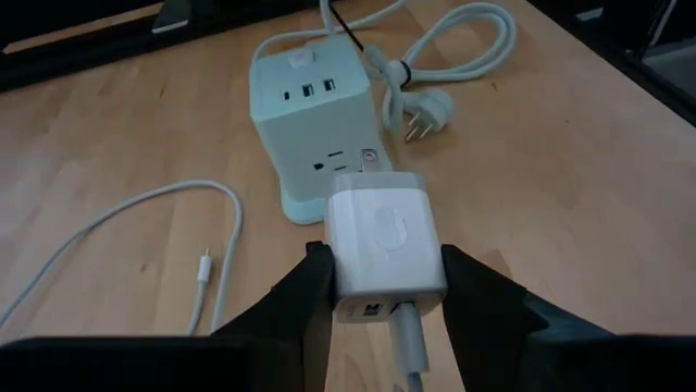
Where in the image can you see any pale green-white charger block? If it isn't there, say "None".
(313, 121)
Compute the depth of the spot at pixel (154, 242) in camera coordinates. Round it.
About 26 cm.
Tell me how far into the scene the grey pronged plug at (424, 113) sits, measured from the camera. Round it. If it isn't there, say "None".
About 27 cm.
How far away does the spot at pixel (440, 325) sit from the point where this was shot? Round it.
About 19 cm.
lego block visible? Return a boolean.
False
